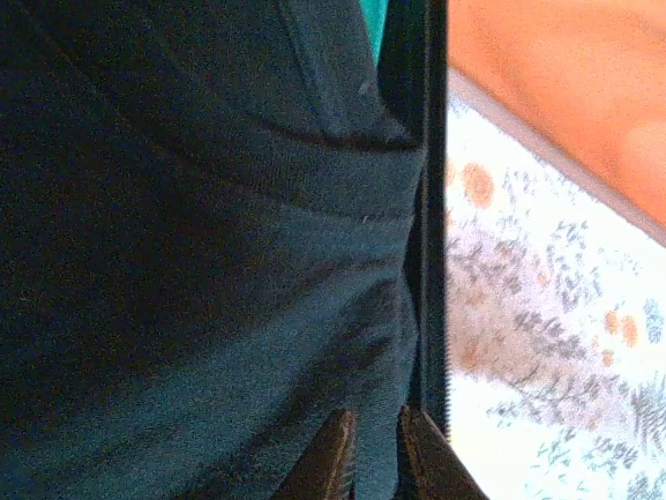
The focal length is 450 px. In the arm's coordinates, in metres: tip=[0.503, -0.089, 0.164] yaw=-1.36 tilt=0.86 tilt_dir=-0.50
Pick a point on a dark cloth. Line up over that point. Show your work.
Dark cloth: pixel (173, 289)
Spot straight below the gripper: (288, 409)
Offset right in the image ~ -0.034 m
Offset up in the image ~ 0.033 m
Image right, in the arm's axes = (cos(yaw), sin(yaw)) = (cos(-1.36), sin(-1.36)) = (0.209, -0.978)
Image up, in the arm's axes = (-sin(yaw), cos(yaw)) = (0.978, 0.209)
Move = offset right * image right + offset up * image up = -0.034 * (0.209, -0.978) + 0.033 * (0.978, 0.209) = (0.025, 0.040) m
Target = tip + move = (0.503, -0.089) + (0.025, 0.040) = (0.528, -0.049) m
Distance to move = sqrt(0.025**2 + 0.040**2) = 0.047 m
Lined up already (within 0.02 m)? 0.047 >= 0.02, so no
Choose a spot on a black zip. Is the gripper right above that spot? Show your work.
Black zip: pixel (433, 231)
Spot straight below the gripper: (288, 409)
Offset right in the image ~ 0.060 m
Offset up in the image ~ 0.061 m
Image right, in the arm's axes = (cos(yaw), sin(yaw)) = (cos(-1.36), sin(-1.36)) = (0.209, -0.978)
Image up, in the arm's axes = (-sin(yaw), cos(yaw)) = (0.978, 0.209)
Move = offset right * image right + offset up * image up = 0.060 * (0.209, -0.978) + 0.061 * (0.978, 0.209) = (0.072, -0.046) m
Target = tip + move = (0.503, -0.089) + (0.072, -0.046) = (0.575, -0.135) m
Distance to move = sqrt(0.072**2 + (-0.046)**2) = 0.085 m
Lined up (within 0.02 m)? 0.085 >= 0.02, so no
